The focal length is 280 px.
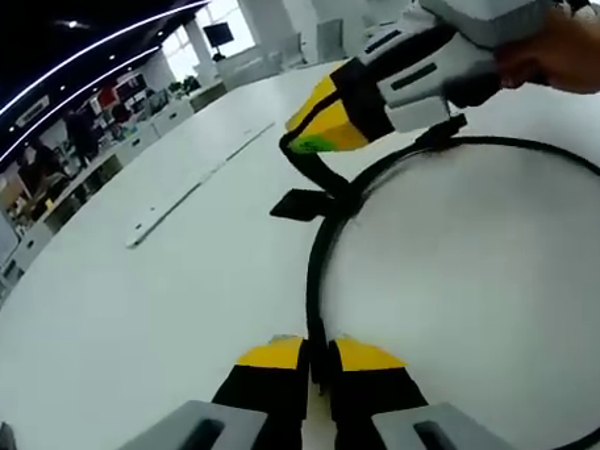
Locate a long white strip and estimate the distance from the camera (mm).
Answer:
(200, 178), 360 mm

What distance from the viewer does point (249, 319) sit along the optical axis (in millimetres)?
159

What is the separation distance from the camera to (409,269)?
143mm

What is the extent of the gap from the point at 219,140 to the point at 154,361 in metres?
0.406

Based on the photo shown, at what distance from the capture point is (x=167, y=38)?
5.074m

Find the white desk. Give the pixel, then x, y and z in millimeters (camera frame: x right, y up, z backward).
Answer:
[121, 329], at (-154, -92, -191)

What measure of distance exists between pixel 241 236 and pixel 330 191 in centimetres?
8.2

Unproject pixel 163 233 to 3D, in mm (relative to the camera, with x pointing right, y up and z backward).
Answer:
(-153, -12, -286)

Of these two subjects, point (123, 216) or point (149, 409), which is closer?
point (149, 409)

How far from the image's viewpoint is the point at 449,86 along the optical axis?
0.109m

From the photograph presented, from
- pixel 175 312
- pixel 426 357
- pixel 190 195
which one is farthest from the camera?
pixel 190 195

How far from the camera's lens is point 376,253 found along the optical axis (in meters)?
0.160

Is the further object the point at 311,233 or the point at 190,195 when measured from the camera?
the point at 190,195

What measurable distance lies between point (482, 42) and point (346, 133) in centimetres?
9.1

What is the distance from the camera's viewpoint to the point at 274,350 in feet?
0.307

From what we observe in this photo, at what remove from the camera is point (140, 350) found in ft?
0.546

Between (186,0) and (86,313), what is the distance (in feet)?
19.215

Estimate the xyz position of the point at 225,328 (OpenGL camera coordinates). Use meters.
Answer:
(-0.046, -0.064, -0.160)

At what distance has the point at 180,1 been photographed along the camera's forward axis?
3.601 meters
